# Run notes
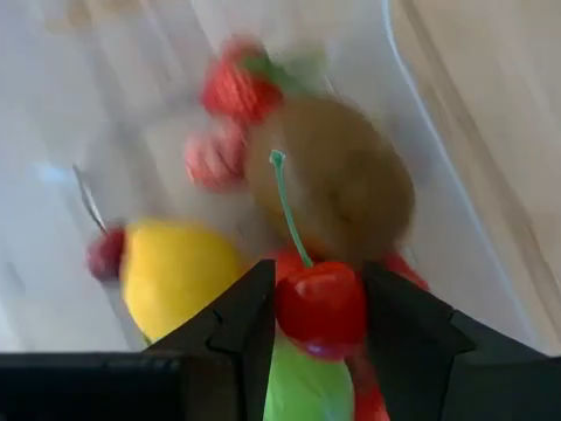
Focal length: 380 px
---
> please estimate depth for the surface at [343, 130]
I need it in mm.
~111 mm
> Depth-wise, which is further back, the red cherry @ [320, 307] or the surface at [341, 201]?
The surface at [341, 201]
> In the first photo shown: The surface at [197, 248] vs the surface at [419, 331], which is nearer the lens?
The surface at [419, 331]
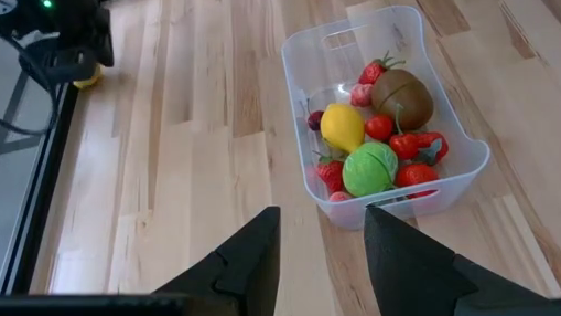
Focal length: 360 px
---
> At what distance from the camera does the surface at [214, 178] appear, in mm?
~394 mm
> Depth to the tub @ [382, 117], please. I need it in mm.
~334 mm
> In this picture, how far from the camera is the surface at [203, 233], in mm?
~364 mm
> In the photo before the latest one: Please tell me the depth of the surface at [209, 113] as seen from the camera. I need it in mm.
~165 mm
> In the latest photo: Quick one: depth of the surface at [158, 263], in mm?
~360 mm
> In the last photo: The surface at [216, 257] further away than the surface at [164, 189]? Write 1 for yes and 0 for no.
0
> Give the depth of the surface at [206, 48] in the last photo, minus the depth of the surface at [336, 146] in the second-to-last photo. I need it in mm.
400 mm
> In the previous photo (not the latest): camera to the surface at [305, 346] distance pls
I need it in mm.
~94 mm
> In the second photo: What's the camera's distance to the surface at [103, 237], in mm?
~392 mm
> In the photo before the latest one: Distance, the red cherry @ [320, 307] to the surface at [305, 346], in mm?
~12 mm
